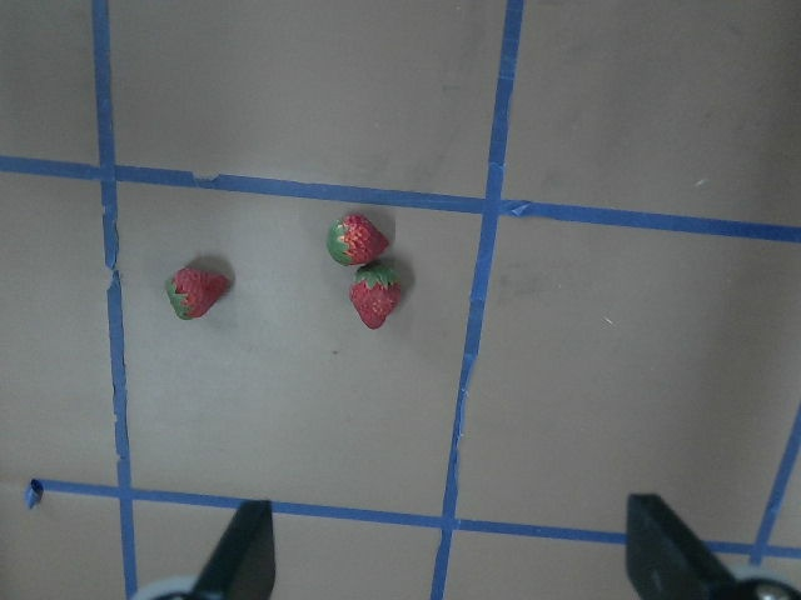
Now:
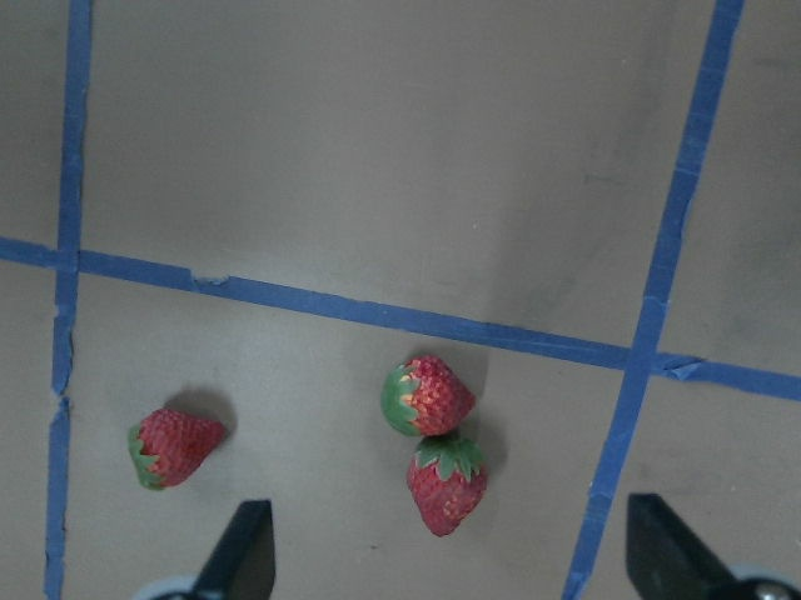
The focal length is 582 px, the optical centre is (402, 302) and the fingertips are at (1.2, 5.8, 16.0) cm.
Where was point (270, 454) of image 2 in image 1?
[260, 294]
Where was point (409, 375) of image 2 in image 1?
[342, 224]
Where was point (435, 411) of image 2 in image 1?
[360, 244]
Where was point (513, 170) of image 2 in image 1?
[397, 86]
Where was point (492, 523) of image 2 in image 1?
[411, 326]
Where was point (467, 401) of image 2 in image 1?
[382, 241]
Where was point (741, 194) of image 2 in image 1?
[541, 90]
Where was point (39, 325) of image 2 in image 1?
[92, 221]
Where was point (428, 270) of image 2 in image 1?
[349, 158]
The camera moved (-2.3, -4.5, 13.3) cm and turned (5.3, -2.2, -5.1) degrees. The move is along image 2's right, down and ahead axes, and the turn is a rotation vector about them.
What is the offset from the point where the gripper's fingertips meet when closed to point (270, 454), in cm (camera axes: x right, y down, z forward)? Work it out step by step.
In image 1: (260, 294)
Lens distortion: small
With the camera's turn undone = (260, 294) rotated by (-5.3, 2.2, 5.1) degrees = (282, 336)
Disparity in y = 336 - 454 = -118 px
Pixels from centre = 336 - 302 = 34 px
Depth = (focal length * move down - pixels from centre * move ahead) / disparity = (582 * (-4.5) - 34 * 13.3) / (-118) = (-2619 - 452.2) / (-118) = -3071.2 / (-118) = 26.0 cm
Right of the camera = (x - centre x) * depth / focal length = (270 - 402) * 26.0 / 582 = -5.9 cm
Down from the camera = (y - centre y) * depth / focal length = (454 - 302) * 26.0 / 582 = 6.8 cm
From the fingertips = (right, down, depth) - fingertips = (-5.9, 6.8, 26.0) - (1.2, 5.8, 16.0) = (-7.1, 1.0, 10.0) cm
Between the fingers? no
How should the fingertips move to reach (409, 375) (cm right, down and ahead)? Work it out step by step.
In image 1: (342, 224)
Lens distortion: small
With the camera's turn undone = (342, 224) rotated by (-5.3, 2.2, 5.1) degrees = (370, 274)
Disparity in y = 274 - 375 = -101 px
Pixels from centre = 274 - 302 = -28 px
Depth = (focal length * move down - pixels from centre * move ahead) / disparity = (582 * (-4.5) - (-28) * 13.3) / (-101) = (-2619 - (-372.4)) / (-101) = -2246.6 / (-101) = 22.2 cm
Right of the camera = (x - centre x) * depth / focal length = (409 - 402) * 22.2 / 582 = 0.3 cm
Down from the camera = (y - centre y) * depth / focal length = (375 - 302) * 22.2 / 582 = 2.8 cm
From the fingertips = (right, down, depth) - fingertips = (0.3, 2.8, 22.2) - (1.2, 5.8, 16.0) = (-0.9, -3.0, 6.2) cm
Between the fingers? no
